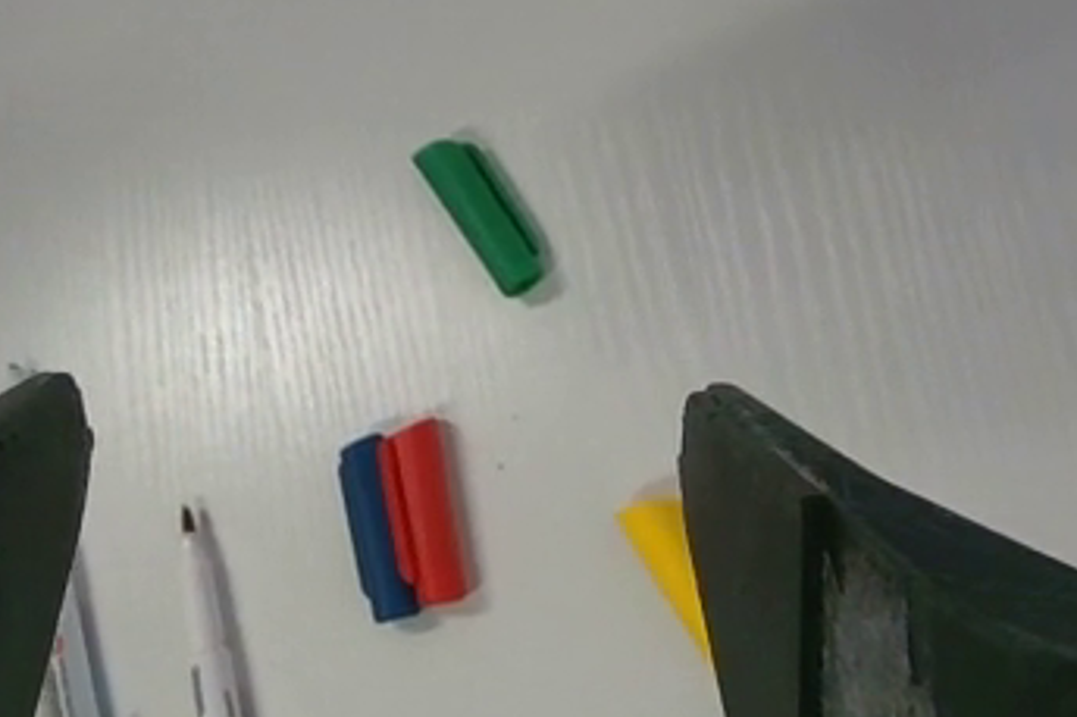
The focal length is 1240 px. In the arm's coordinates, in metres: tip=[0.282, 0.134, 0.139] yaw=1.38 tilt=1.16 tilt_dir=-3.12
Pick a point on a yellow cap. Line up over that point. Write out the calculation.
Yellow cap: pixel (652, 521)
Spot straight below the gripper: (670, 463)
Offset right in the picture ≈ -0.003 m
Offset up in the picture ≈ -0.013 m
Picture right, in the arm's axes = (cos(yaw), sin(yaw)) = (cos(1.38), sin(1.38)) = (0.190, 0.982)
Picture up, in the arm's axes = (-sin(yaw), cos(yaw)) = (-0.982, 0.190)
Move = offset right × picture right + offset up × picture up = -0.003 × (0.190, 0.982) + (-0.013) × (-0.982, 0.190) = (0.012, -0.005) m
Target = tip + move = (0.282, 0.134) + (0.012, -0.005) = (0.294, 0.129) m
Distance to move = √(0.012² + (-0.005)²) = 0.013 m
Lined up already (within 0.02 m)? 0.013 < 0.02, so yes
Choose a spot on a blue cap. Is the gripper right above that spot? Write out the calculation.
Blue cap: pixel (383, 583)
Spot straight below the gripper: (670, 463)
Offset right in the picture ≈ -0.063 m
Offset up in the picture ≈ -0.026 m
Picture right, in the arm's axes = (cos(yaw), sin(yaw)) = (cos(1.38), sin(1.38)) = (0.190, 0.982)
Picture up, in the arm's axes = (-sin(yaw), cos(yaw)) = (-0.982, 0.190)
Move = offset right × picture right + offset up × picture up = -0.063 × (0.190, 0.982) + (-0.026) × (-0.982, 0.190) = (0.014, -0.067) m
Target = tip + move = (0.282, 0.134) + (0.014, -0.067) = (0.296, 0.067) m
Distance to move = √(0.014² + (-0.067)²) = 0.068 m
Lined up (within 0.02 m)? 0.068 ≥ 0.02, so no
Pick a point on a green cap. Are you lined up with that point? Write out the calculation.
Green cap: pixel (458, 173)
Spot straight below the gripper: (670, 463)
Offset right in the picture ≈ -0.045 m
Offset up in the picture ≈ 0.067 m
Picture right, in the arm's axes = (cos(yaw), sin(yaw)) = (cos(1.38), sin(1.38)) = (0.190, 0.982)
Picture up, in the arm's axes = (-sin(yaw), cos(yaw)) = (-0.982, 0.190)
Move = offset right × picture right + offset up × picture up = -0.045 × (0.190, 0.982) + 0.067 × (-0.982, 0.190) = (-0.074, -0.031) m
Target = tip + move = (0.282, 0.134) + (-0.074, -0.031) = (0.208, 0.103) m
Distance to move = √((-0.074)² + (-0.031)²) = 0.080 m
Lined up (within 0.02 m)? 0.080 ≥ 0.02, so no
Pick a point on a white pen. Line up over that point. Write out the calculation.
White pen: pixel (214, 684)
Spot straight below the gripper: (670, 463)
Offset right in the picture ≈ -0.108 m
Offset up in the picture ≈ -0.050 m
Picture right, in the arm's axes = (cos(yaw), sin(yaw)) = (cos(1.38), sin(1.38)) = (0.190, 0.982)
Picture up, in the arm's axes = (-sin(yaw), cos(yaw)) = (-0.982, 0.190)
Move = offset right × picture right + offset up × picture up = -0.108 × (0.190, 0.982) + (-0.050) × (-0.982, 0.190) = (0.029, -0.116) m
Target = tip + move = (0.282, 0.134) + (0.029, -0.116) = (0.311, 0.018) m
Distance to move = √(0.029² + (-0.116)²) = 0.120 m
Lined up already (within 0.02 m)? 0.120 ≥ 0.02, so no
